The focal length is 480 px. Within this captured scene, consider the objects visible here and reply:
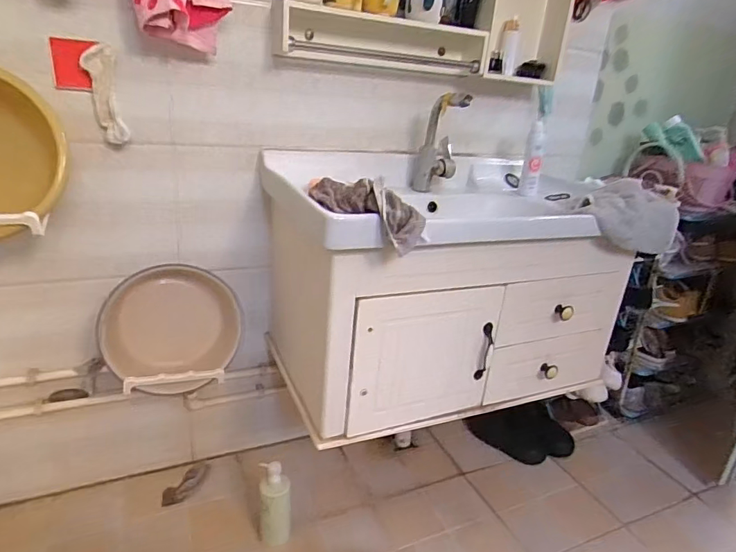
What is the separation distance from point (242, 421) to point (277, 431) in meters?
0.107

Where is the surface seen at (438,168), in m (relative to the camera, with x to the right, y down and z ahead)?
(0.181, -0.277, 1.222)

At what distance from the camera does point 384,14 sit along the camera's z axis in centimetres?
105.1

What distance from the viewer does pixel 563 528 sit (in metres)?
1.249

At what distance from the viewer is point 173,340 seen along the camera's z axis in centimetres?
107.3

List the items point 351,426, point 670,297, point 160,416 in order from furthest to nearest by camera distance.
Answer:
point 670,297
point 160,416
point 351,426

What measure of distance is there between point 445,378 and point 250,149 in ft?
2.206

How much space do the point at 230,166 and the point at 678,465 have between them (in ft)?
5.254

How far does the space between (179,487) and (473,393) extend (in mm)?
839

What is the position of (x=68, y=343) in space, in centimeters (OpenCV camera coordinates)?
(-68.6, 15.5, 108.8)

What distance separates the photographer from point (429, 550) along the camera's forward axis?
1.184m

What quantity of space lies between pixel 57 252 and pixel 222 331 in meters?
0.380

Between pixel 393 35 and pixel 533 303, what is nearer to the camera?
pixel 533 303

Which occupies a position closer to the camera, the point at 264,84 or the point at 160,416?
the point at 264,84

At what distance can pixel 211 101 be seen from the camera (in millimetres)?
1068

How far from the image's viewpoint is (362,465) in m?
1.371

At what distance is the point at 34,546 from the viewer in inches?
45.25

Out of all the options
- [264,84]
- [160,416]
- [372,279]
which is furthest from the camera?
[160,416]

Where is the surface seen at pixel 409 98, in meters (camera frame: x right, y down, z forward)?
(0.107, -0.455, 1.217)

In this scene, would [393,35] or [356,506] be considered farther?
[356,506]

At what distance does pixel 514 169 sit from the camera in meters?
1.381

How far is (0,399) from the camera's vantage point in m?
1.094

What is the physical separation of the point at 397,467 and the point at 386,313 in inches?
28.13
